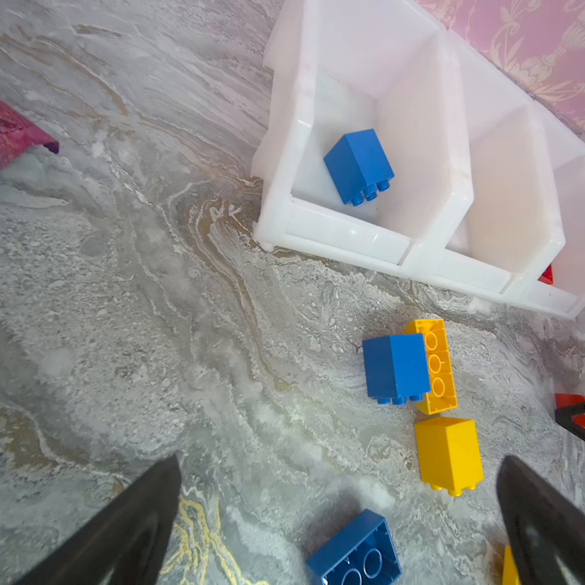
Question: Which is closer to the fingertips of the gripper in this image, the blue brick at <396, 354> or the yellow cube at <447, 439>? Format: JSON
Answer: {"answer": "blue brick"}

Question: So in this frame, is the gripper off to the right or the left of the blue lego at <357, 161>? Format: JSON
Answer: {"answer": "left"}

Question: In the displayed image, does the blue lego at <357, 161> lie down or up relative to the yellow cube at <447, 439>? Format: JSON
Answer: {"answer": "up"}

